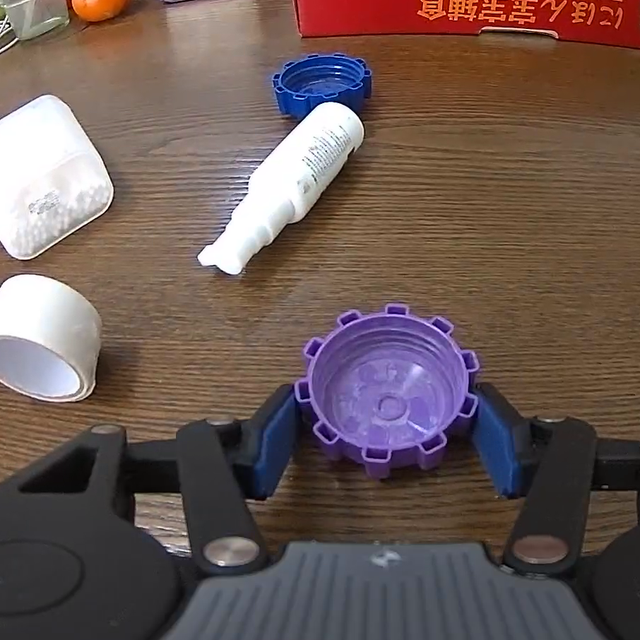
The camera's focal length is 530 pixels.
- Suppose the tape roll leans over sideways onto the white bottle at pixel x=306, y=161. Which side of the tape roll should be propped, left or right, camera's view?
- right
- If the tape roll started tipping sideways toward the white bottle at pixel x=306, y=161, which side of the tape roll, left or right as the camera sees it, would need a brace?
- right
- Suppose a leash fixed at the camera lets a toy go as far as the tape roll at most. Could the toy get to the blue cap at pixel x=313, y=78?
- no
